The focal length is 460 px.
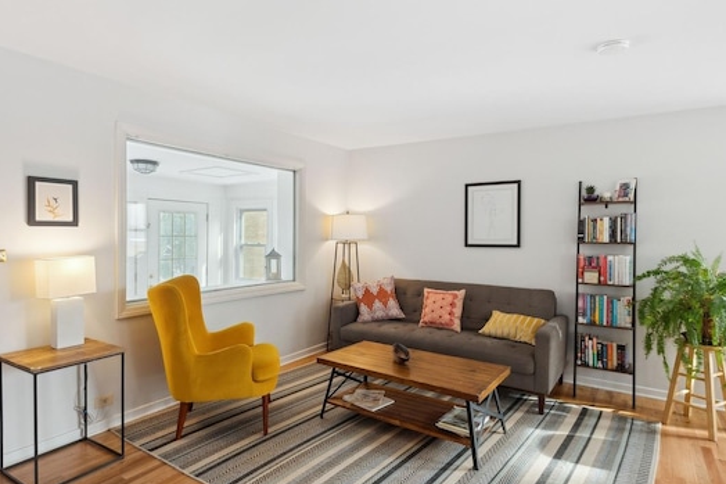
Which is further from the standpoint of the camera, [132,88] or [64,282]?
[132,88]

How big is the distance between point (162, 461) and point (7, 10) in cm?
247

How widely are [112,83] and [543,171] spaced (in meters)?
3.58

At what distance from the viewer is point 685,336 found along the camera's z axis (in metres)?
3.18

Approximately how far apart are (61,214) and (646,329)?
14.5 ft

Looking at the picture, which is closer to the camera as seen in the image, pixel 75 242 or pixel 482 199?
pixel 75 242

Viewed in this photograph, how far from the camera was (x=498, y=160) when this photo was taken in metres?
4.56

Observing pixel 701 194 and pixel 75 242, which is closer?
pixel 75 242

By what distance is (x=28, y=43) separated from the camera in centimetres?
259

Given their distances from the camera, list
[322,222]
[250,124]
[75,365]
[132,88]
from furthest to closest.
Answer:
1. [322,222]
2. [250,124]
3. [132,88]
4. [75,365]

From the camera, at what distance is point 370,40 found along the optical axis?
2489mm

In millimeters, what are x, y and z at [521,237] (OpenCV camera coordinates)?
(1522, -36, 4412)

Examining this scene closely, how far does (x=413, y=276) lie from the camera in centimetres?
505

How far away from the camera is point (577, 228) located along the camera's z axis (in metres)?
4.09

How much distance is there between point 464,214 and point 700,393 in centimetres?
246

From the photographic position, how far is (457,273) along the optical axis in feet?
15.7

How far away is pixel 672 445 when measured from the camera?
9.51ft

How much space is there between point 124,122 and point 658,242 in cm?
419

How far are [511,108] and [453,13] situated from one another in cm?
173

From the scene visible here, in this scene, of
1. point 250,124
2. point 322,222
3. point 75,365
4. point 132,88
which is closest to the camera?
point 75,365

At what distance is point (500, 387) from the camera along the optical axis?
3.89 m

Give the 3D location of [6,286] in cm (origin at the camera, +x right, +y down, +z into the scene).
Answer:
(-204, 26, 262)

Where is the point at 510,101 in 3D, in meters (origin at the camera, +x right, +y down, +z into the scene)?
(1.12, -1.06, 3.55)
